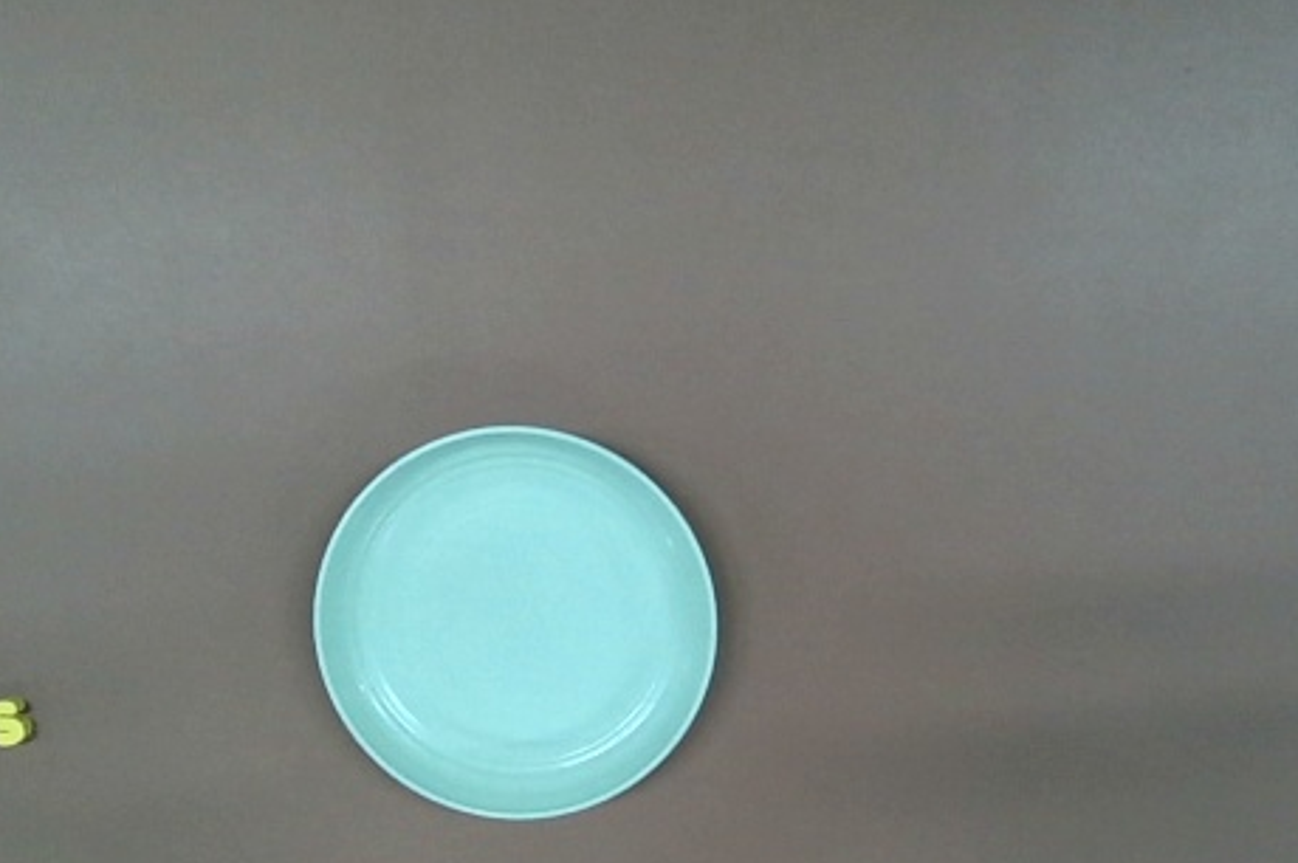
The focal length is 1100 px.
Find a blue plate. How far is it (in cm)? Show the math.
Position in the image: (514, 588)
Edges: (373, 480), (657, 764)
Apparent span = √((657 − 373)² + (764 − 480)²) = 402 px
Actual span ≈ 19.9 cm
Depth = focal length × actual span ÷ apparent span = 1100 × 19.9 ÷ 402 = 54.5 cm
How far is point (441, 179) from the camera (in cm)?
52.3
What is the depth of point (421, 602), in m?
0.555
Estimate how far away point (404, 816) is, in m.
0.584
